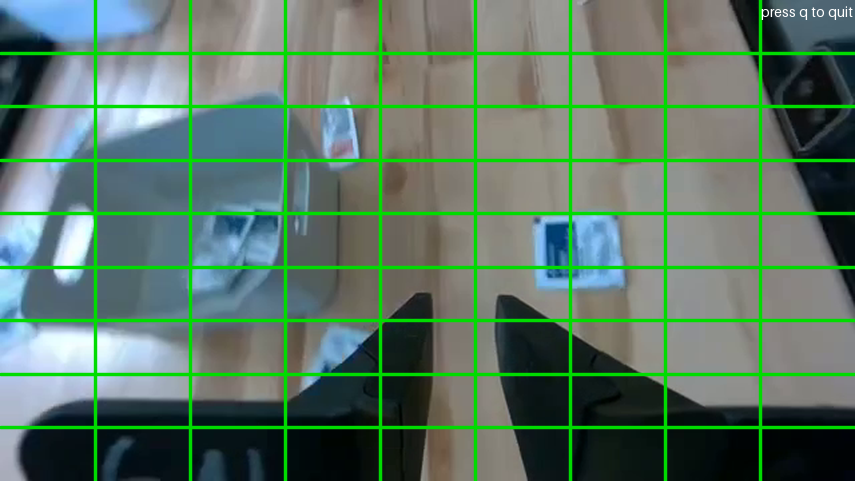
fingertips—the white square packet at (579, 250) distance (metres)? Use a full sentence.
The gap from the gripper tips to the white square packet at (579, 250) is around 0.181 m.
